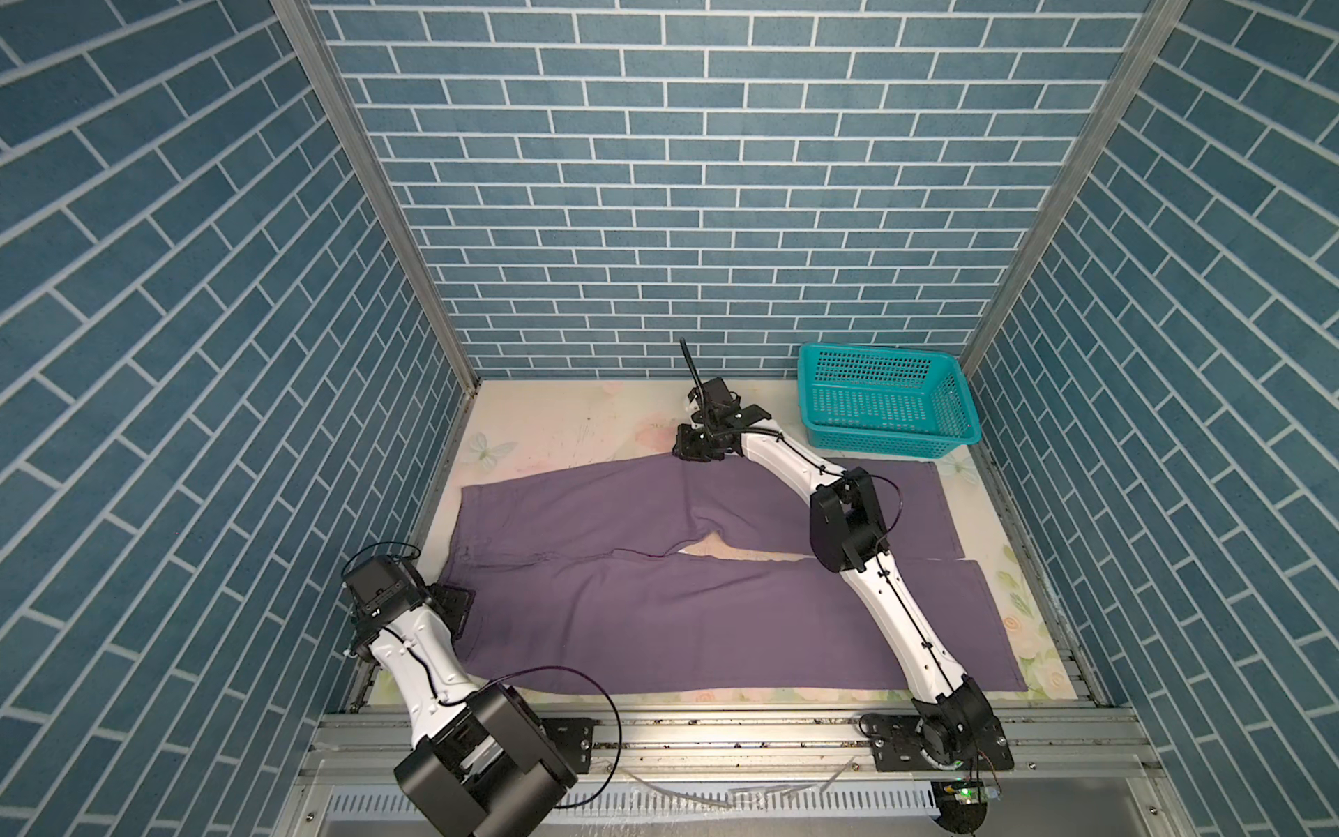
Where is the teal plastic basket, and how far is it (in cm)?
(868, 404), 119.2 cm
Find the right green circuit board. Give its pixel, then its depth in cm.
(965, 794), 73.0 cm
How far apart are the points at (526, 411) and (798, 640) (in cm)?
75.8
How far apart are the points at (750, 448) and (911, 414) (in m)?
0.537
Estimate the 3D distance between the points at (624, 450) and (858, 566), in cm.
56.8
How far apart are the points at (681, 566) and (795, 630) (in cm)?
22.2
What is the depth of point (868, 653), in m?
0.841
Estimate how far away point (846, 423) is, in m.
1.161
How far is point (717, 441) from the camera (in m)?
0.855
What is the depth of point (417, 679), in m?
0.472
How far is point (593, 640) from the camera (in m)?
0.844
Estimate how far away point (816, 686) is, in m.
0.807
